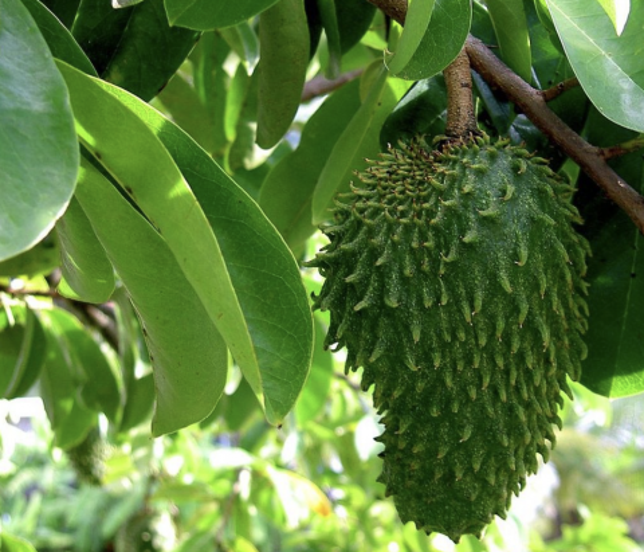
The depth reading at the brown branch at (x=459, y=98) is 59.1 centimetres.
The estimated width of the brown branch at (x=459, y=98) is 1.1 centimetres.
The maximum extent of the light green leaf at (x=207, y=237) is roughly 15.2 centimetres.
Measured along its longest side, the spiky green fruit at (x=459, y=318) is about 17.6 centimetres.
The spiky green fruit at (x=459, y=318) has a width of 11.6 centimetres.
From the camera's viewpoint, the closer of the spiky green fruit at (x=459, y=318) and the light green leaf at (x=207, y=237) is the light green leaf.
